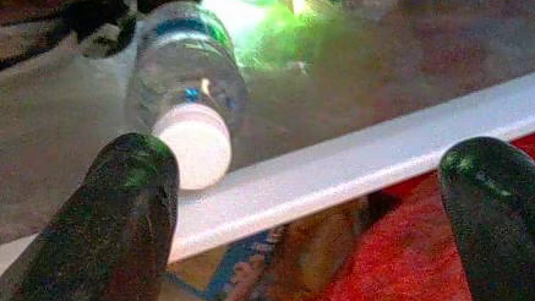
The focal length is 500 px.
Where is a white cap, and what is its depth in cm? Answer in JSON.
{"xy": [194, 130], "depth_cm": 17.7}
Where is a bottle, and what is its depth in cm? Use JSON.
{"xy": [185, 89], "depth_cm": 19.9}
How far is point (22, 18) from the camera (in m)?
0.34
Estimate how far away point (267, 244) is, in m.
0.35
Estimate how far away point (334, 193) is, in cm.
20.6
